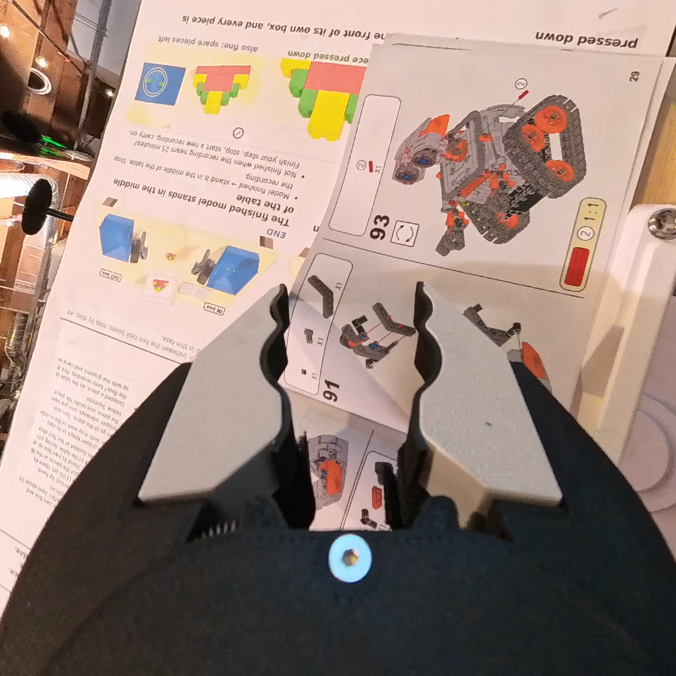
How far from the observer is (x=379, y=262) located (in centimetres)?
15.6

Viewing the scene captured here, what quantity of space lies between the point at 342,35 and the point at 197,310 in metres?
0.16

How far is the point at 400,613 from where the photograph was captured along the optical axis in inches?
1.79

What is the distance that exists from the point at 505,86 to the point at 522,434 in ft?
0.52

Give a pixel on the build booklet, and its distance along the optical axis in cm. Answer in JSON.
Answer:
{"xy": [496, 178], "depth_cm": 14.5}

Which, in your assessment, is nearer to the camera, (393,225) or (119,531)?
(119,531)

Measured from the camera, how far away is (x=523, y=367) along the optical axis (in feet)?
0.29

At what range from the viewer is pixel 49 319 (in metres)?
0.21

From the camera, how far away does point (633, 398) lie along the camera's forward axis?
0.12 metres

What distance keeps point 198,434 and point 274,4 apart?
229 mm

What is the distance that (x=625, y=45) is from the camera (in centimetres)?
13.4

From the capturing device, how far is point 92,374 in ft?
0.67

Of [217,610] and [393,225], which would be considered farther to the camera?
[393,225]

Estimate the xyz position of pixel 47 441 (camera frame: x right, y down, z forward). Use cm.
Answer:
(-17.1, 5.9, 21.3)

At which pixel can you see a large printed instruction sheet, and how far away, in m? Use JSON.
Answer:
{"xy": [232, 135], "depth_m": 0.185}

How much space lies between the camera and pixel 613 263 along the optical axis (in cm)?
13.0

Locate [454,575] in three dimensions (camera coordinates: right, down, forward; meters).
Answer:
(0.016, 0.033, 0.049)

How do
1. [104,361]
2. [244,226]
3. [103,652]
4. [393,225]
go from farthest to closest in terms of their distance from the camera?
[104,361]
[244,226]
[393,225]
[103,652]

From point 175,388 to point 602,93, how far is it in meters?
0.20
